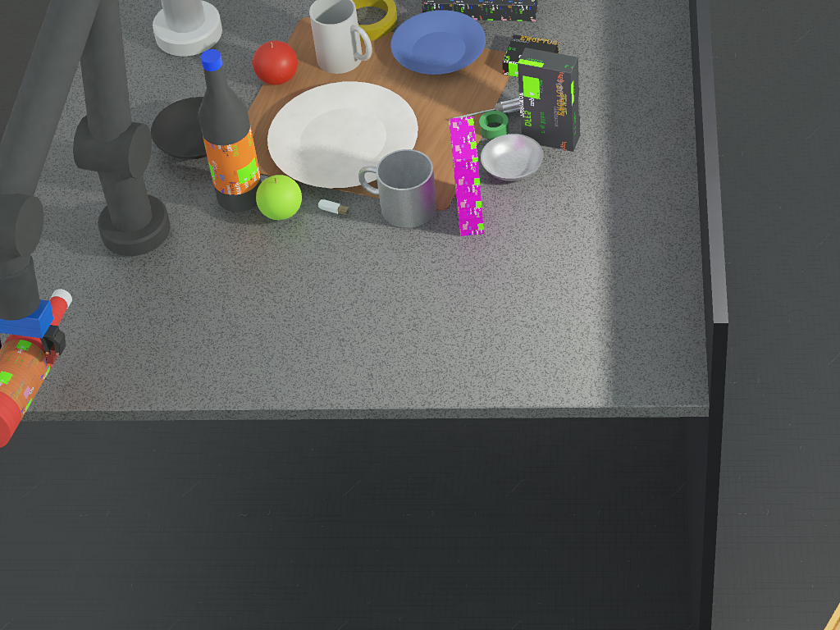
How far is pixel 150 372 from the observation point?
3.021 m

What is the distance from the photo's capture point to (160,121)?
3.333 meters

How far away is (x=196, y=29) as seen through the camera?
11.365 feet

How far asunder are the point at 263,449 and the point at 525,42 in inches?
41.39

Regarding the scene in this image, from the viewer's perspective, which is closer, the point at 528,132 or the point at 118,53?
the point at 118,53

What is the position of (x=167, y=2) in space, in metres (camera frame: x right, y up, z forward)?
(-0.428, 0.531, 3.416)

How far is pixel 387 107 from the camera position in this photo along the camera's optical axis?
10.932 ft

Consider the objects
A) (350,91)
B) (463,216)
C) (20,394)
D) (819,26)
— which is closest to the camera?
(20,394)

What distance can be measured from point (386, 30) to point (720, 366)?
3.218ft

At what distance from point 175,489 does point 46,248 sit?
2.805 feet

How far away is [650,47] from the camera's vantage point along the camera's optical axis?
3.396 meters

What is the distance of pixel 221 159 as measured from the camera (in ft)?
10.280

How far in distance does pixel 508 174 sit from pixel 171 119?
0.576 metres

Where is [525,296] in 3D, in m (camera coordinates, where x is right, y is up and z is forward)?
(0.160, 0.028, 3.058)

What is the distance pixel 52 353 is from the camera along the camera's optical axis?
287.0 cm

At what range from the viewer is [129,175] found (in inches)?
119.89
